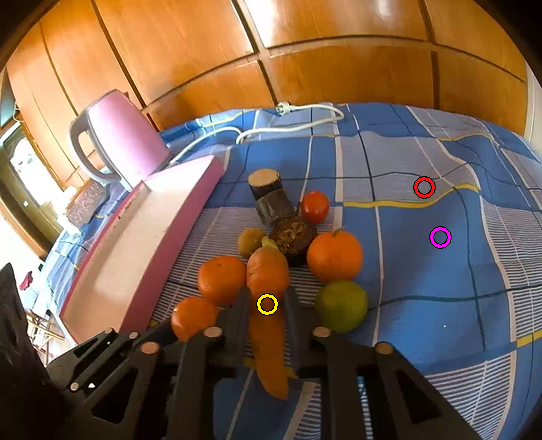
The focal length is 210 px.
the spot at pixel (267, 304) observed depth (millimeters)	115
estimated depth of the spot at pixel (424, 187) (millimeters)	170
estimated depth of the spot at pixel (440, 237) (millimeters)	130
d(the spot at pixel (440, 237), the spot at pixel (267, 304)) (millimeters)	151
